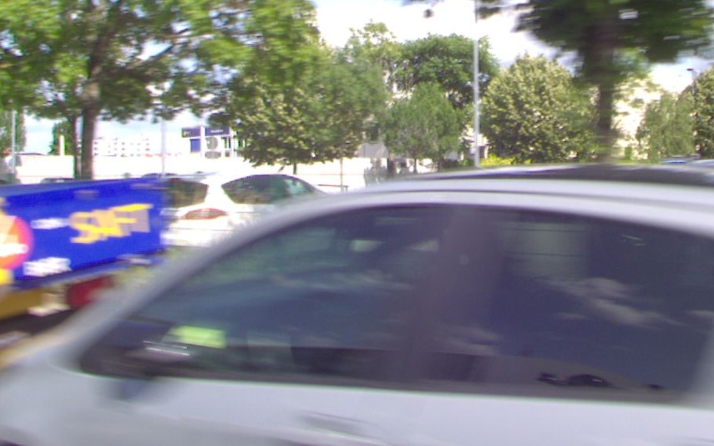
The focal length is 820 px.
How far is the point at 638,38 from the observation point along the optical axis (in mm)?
8351

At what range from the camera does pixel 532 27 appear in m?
8.13

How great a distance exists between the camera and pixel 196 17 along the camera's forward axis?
36.1ft

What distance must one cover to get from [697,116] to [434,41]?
18.4m

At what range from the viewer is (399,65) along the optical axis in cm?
5908

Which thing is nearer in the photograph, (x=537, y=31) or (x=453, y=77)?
(x=537, y=31)

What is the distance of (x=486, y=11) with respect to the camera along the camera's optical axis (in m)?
8.48

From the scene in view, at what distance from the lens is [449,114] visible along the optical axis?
5136cm

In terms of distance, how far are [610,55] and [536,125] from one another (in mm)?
35387

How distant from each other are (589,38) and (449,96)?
49.6 meters

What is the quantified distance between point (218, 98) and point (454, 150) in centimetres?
3744

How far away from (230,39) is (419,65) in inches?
1850

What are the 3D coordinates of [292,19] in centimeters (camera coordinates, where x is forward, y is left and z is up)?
(1327, 103, 319)

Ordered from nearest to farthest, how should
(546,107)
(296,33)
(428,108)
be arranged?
(296,33)
(546,107)
(428,108)

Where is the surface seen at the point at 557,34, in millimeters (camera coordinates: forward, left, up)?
(8116, -2046, 1834)

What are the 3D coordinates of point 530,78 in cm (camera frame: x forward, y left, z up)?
(4313, -938, 747)

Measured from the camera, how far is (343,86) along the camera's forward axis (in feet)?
84.5

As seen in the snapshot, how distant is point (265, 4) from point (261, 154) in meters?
21.1

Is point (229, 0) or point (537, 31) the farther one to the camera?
point (229, 0)

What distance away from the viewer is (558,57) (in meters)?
8.31

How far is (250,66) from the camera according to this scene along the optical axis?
1292 cm

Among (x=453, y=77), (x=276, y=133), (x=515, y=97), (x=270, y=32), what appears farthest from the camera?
(x=453, y=77)
